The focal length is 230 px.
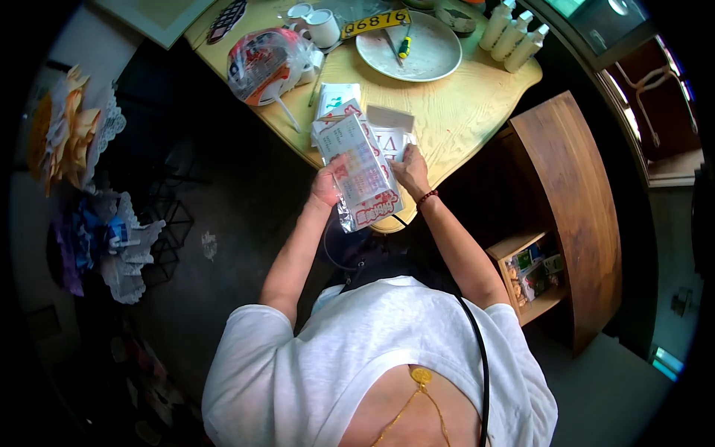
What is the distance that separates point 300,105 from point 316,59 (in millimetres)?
151

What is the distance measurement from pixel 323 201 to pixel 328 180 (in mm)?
43

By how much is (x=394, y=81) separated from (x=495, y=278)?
0.546 metres

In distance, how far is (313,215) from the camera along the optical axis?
43.8 cm

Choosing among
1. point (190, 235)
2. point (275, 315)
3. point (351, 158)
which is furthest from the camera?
point (190, 235)

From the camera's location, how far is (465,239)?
0.342m

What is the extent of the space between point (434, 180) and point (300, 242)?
365 mm

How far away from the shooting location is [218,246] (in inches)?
57.99

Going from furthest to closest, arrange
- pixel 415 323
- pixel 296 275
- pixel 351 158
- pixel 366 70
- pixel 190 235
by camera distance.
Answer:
pixel 190 235
pixel 366 70
pixel 351 158
pixel 296 275
pixel 415 323

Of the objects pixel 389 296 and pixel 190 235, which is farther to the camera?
pixel 190 235

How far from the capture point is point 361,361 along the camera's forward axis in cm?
18.9

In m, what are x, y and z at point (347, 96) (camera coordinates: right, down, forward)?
(-0.029, -0.308, 0.506)

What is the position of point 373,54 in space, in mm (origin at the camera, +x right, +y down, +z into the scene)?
(40, -491, 543)

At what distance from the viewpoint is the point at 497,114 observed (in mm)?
532

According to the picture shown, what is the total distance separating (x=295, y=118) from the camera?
585 mm

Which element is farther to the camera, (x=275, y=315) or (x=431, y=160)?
(x=431, y=160)

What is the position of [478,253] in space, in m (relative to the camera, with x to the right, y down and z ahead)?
(0.189, 0.051, 0.327)

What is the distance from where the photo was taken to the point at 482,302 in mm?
289

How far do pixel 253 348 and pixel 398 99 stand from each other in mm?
626

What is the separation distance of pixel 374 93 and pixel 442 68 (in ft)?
0.741

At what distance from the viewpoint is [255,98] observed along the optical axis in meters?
0.548

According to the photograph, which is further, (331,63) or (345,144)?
(331,63)

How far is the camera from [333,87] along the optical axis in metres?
0.505
